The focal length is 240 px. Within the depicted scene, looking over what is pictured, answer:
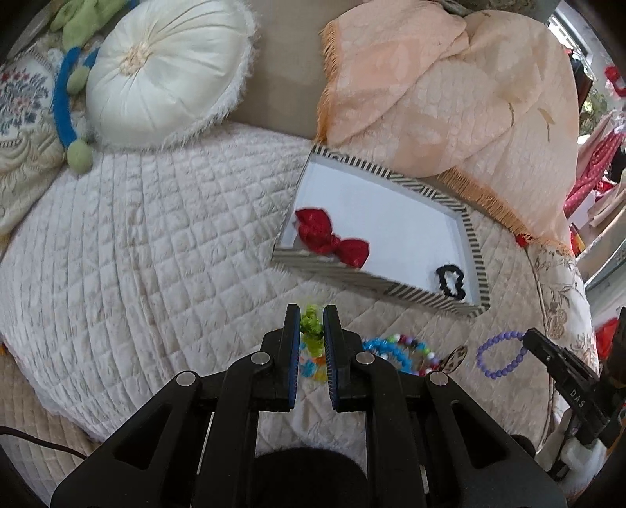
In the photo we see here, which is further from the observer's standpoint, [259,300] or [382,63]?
[382,63]

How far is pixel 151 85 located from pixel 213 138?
0.171m

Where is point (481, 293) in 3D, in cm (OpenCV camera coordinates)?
(27.5, 6.0, 31.4)

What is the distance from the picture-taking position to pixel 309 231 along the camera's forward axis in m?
0.286

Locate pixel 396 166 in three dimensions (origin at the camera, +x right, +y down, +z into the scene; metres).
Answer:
(0.178, -0.184, 0.451)

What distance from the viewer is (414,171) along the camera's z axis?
1.481 ft

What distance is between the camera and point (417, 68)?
1.029 feet

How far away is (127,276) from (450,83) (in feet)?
2.063

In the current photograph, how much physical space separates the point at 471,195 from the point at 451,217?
0.347ft

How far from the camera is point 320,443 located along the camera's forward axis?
18.8 cm

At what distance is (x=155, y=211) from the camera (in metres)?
0.285

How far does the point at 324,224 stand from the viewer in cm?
31.3

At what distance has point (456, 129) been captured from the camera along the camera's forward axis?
364 mm

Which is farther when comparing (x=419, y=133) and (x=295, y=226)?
(x=419, y=133)

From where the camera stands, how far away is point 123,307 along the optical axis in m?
0.205

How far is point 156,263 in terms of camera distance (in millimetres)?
247

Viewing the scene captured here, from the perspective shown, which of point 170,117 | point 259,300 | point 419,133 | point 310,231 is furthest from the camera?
point 419,133

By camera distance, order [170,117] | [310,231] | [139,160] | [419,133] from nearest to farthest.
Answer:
[310,231], [170,117], [139,160], [419,133]

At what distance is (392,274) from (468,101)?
39.7 centimetres

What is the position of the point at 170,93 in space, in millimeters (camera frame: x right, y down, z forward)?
(-229, -268, 281)

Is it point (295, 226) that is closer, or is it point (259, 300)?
point (259, 300)

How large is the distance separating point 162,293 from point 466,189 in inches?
23.18

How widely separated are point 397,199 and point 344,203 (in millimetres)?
116
